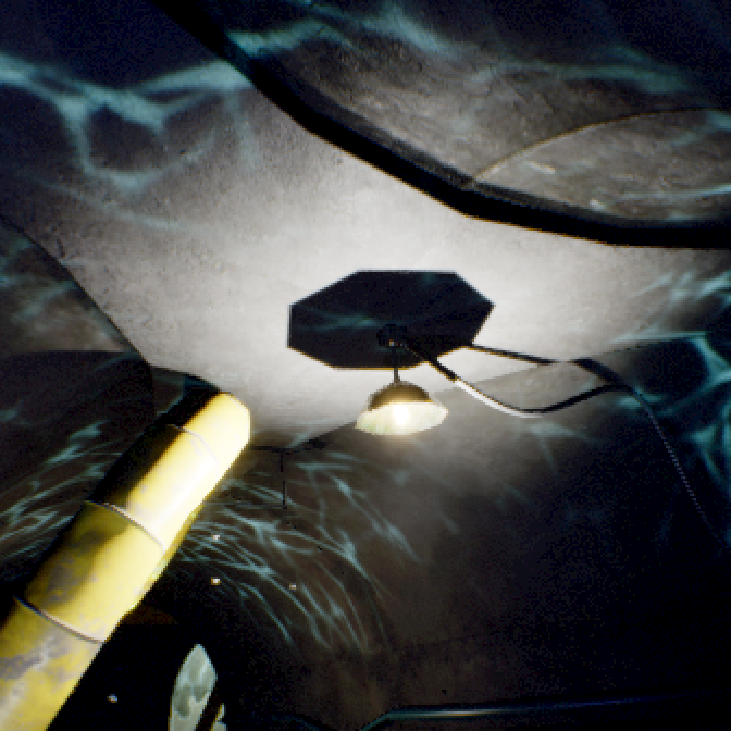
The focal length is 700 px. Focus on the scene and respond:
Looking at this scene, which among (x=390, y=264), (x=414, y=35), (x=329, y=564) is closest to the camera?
(x=414, y=35)

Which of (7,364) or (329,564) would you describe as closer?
(7,364)

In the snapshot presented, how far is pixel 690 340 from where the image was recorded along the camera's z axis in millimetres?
4378

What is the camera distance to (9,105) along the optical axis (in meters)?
2.31

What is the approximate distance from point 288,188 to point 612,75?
3.93 ft

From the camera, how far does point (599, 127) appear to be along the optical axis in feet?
7.89

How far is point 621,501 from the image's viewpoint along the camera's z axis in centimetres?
506

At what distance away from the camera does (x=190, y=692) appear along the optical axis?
18.0 meters

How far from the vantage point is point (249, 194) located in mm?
2750

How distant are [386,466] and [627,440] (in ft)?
6.09

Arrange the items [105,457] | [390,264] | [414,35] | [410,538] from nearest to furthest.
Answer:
1. [414,35]
2. [390,264]
3. [105,457]
4. [410,538]

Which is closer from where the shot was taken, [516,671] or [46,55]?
[46,55]

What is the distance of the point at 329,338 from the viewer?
3.80m

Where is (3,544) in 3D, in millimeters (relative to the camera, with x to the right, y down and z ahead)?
(-3350, 1700, 6441)

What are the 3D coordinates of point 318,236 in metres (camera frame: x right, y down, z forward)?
(-0.18, -0.50, 3.01)

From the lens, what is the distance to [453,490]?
546 cm

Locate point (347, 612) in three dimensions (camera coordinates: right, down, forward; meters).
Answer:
(-0.19, 2.66, 7.12)

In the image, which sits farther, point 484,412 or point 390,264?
point 484,412

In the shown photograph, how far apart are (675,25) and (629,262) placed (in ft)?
6.16

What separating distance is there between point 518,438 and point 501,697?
2.29 m

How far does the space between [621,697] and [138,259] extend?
4.49 meters

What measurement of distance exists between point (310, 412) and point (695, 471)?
2.83m

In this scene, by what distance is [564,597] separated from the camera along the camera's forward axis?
5263 mm
